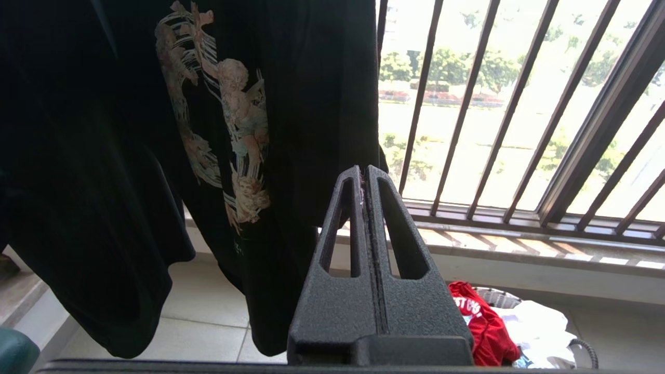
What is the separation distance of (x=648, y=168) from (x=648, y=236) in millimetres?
260

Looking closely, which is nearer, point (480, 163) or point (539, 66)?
point (539, 66)

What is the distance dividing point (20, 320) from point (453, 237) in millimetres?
1353

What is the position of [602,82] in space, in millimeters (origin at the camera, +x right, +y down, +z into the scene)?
(718, -287, 871)

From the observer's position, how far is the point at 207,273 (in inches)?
52.88

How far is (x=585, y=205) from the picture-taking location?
1.111 meters

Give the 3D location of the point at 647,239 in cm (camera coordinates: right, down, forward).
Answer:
(105.5, 15.8, 109.7)

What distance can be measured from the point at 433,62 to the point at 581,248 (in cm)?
82.5

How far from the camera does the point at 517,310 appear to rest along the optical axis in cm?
87.2

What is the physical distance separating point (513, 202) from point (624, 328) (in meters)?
0.652

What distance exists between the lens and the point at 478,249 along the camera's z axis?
3.662 ft

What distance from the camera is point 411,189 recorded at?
1162 millimetres

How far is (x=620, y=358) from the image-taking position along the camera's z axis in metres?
1.113

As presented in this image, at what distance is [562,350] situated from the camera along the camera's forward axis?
2.533 feet

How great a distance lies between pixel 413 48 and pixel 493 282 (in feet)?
2.910

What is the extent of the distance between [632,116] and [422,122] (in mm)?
566

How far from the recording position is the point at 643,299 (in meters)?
1.171

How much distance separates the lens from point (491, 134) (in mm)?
983

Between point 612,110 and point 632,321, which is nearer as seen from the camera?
point 612,110

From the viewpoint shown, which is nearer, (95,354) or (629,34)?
(629,34)

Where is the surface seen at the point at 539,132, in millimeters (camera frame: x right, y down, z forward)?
(607, -173, 964)
